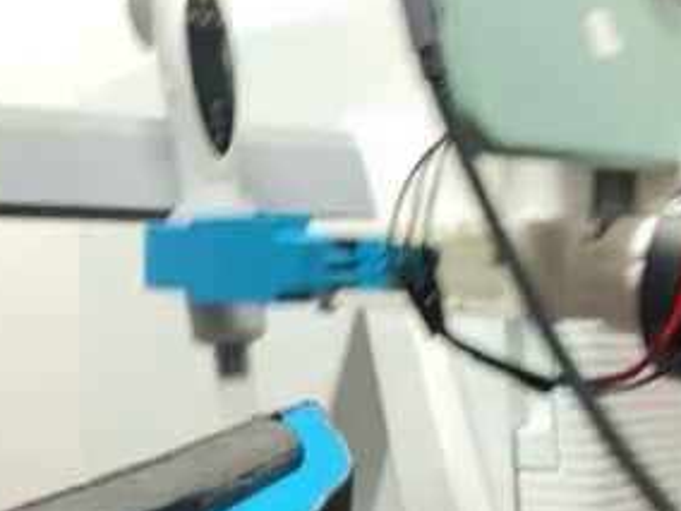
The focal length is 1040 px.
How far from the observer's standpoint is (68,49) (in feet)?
3.699

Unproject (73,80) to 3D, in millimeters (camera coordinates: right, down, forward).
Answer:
(-292, -193, 1126)

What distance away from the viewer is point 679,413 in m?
0.600

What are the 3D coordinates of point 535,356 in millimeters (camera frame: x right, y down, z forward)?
(96, 51, 543)

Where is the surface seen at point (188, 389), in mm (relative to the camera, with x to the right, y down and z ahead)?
(-102, 90, 692)

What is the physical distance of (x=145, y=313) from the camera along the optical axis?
729 millimetres

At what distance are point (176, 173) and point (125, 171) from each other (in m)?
0.024

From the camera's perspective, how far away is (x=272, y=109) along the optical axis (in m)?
0.644

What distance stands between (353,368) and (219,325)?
18.8 cm

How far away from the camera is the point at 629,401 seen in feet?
1.840

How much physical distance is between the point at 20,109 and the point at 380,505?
0.949 feet

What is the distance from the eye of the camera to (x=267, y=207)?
0.519 m

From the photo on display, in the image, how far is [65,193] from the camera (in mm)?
463

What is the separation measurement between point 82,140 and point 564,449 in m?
0.277

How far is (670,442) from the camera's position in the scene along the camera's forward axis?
588mm

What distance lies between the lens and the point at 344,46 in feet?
2.017
